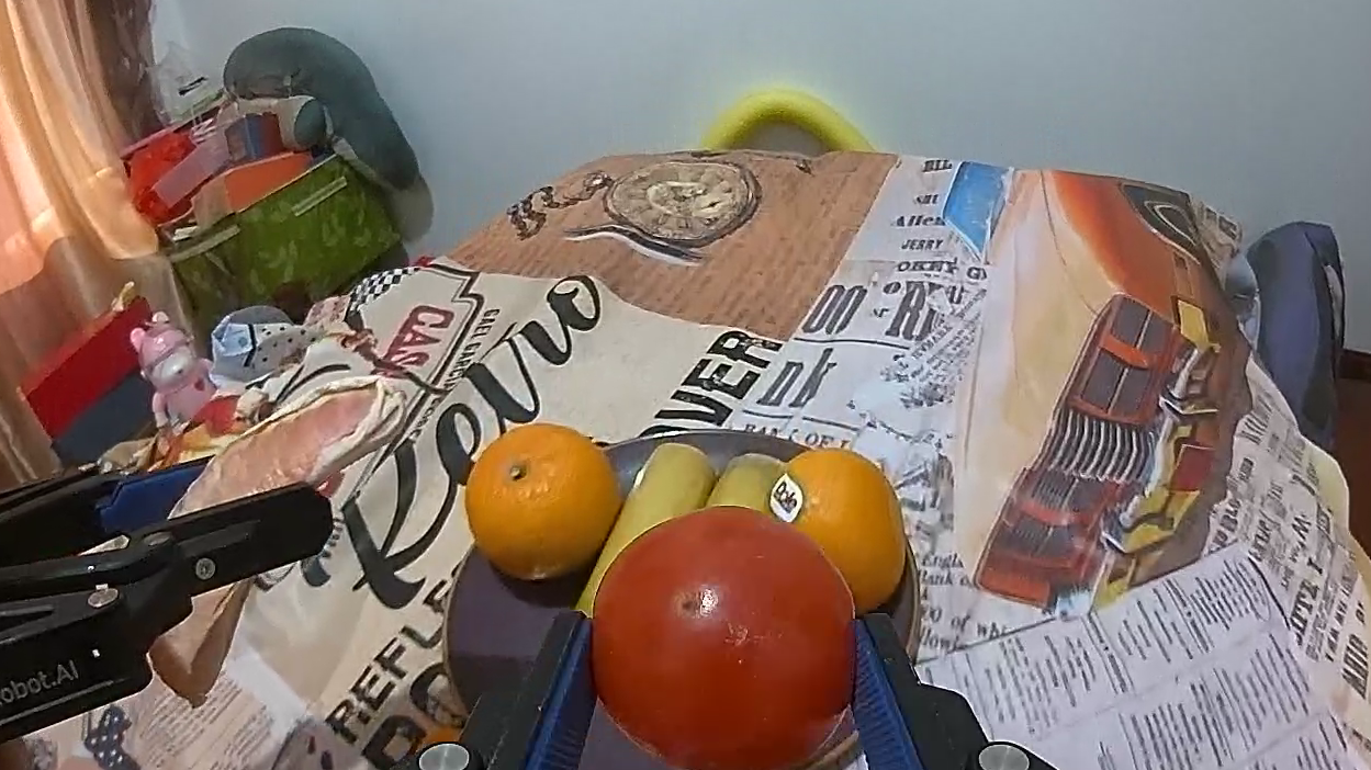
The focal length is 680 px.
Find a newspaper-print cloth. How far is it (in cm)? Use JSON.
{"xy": [1142, 580], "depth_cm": 25.1}
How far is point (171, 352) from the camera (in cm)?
74.1
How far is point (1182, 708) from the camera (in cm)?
20.5
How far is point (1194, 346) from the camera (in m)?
0.360
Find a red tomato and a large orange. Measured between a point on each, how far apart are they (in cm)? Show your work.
Red tomato: pixel (721, 634), depth ≈ 9.8 cm
Large orange: pixel (544, 496), depth ≈ 26.4 cm
Offset across the image ≈ 7.0 cm
Depth offset = 26.4 - 9.8 = 16.6 cm
Total distance = √(offset across the image² + depth offset²) = √(7.0² + 16.6²) = 18.0 cm
